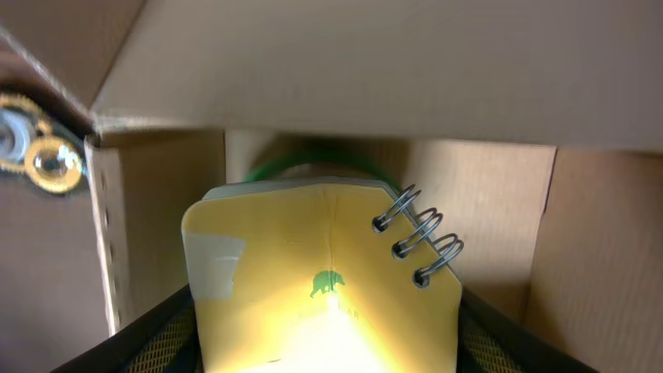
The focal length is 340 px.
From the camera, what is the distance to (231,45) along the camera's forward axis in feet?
0.326

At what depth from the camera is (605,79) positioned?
9.9cm

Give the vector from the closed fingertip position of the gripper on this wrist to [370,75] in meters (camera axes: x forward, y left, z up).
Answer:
(0.003, -0.012, 0.067)

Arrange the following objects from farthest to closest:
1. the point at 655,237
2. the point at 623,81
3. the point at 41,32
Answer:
1. the point at 655,237
2. the point at 623,81
3. the point at 41,32

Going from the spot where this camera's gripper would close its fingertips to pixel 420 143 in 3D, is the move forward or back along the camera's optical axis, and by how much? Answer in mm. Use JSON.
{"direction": "forward", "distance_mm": 89}

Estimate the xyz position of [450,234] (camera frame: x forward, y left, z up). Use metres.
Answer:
(0.193, -0.070, -0.029)

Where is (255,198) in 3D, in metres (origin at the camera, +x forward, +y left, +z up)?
(0.084, 0.018, -0.003)

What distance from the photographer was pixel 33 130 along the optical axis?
0.173 metres

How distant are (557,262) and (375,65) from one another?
154 millimetres

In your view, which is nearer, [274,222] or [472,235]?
[274,222]

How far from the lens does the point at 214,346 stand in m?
0.079

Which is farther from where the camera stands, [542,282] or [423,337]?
[542,282]

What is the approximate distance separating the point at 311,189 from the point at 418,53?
53 mm

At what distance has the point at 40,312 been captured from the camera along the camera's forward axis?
0.210 metres

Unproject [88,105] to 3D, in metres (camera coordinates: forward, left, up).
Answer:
(0.086, 0.062, 0.021)

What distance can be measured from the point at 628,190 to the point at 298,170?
0.149 metres

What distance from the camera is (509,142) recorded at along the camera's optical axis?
90 millimetres

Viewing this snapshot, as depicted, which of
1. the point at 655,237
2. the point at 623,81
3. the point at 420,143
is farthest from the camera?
the point at 420,143

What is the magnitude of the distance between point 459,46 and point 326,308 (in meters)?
0.087

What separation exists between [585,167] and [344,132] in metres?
0.140

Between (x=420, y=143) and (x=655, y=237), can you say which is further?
(x=420, y=143)

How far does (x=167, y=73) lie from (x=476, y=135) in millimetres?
86

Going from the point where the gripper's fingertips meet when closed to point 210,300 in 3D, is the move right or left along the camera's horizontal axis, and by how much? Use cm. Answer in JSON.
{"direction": "left", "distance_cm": 2.8}

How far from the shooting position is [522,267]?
7.87 inches

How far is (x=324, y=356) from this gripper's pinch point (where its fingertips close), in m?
0.013

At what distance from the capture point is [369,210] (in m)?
0.087

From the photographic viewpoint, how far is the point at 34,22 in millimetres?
75
